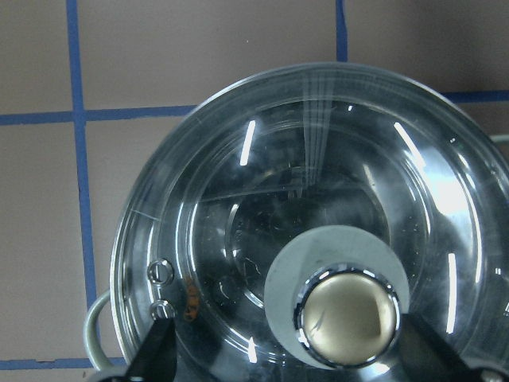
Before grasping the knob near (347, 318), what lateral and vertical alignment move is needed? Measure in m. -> The move is 0.023 m to the right and 0.009 m up.
